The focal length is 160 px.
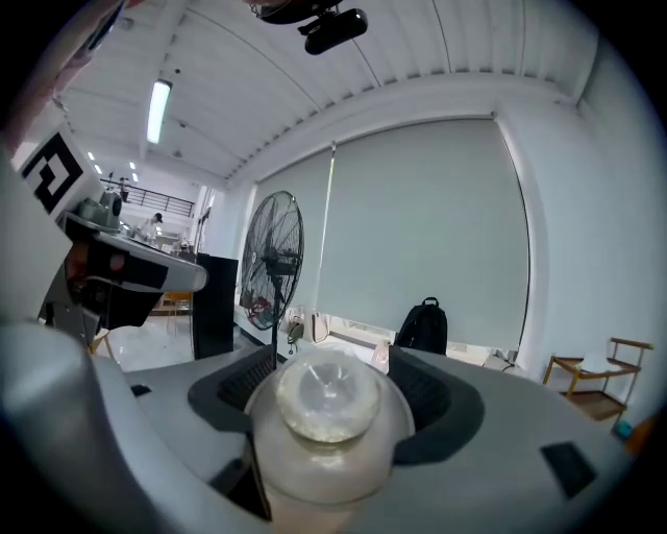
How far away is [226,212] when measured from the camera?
2585mm

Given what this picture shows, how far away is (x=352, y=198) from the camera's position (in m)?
1.34

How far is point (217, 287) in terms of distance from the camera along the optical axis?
117.8cm

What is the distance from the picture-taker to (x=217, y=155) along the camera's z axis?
1.93m

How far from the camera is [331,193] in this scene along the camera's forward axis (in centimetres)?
148.0

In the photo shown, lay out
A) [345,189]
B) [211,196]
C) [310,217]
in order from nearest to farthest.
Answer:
[345,189], [310,217], [211,196]

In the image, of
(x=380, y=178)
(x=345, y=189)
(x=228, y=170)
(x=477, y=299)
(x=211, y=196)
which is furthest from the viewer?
(x=211, y=196)

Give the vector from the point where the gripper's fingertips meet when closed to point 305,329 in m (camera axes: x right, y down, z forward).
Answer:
(-0.228, 0.451, 1.159)

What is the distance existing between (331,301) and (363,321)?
0.32 m

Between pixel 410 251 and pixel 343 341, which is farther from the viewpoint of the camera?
pixel 343 341

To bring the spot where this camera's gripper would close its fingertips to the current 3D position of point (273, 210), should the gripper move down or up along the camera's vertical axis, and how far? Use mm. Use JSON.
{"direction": "up", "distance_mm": 377}

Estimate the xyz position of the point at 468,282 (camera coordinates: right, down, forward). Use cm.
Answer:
(85.9, 8.3, 82.4)

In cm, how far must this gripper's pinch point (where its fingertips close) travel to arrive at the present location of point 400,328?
109.8

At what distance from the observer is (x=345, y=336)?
4.472 feet

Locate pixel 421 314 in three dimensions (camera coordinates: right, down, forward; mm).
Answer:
(535, 277, 870)

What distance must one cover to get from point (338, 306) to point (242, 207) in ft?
7.29

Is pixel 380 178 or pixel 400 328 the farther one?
pixel 380 178

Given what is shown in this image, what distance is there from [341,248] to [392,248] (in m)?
0.44

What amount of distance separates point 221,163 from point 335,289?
299.5 cm

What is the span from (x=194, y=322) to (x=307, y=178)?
1871 mm

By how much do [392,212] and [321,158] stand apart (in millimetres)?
1157

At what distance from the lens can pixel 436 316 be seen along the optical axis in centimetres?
81.9

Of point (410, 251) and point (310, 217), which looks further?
point (310, 217)

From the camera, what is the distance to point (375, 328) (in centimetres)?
114.3

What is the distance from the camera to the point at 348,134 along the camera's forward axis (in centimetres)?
136.7

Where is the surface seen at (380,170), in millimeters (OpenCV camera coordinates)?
(411, -863, 1215)

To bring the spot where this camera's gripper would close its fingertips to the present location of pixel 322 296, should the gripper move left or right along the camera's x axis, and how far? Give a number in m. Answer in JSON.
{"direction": "left", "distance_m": 0.096}
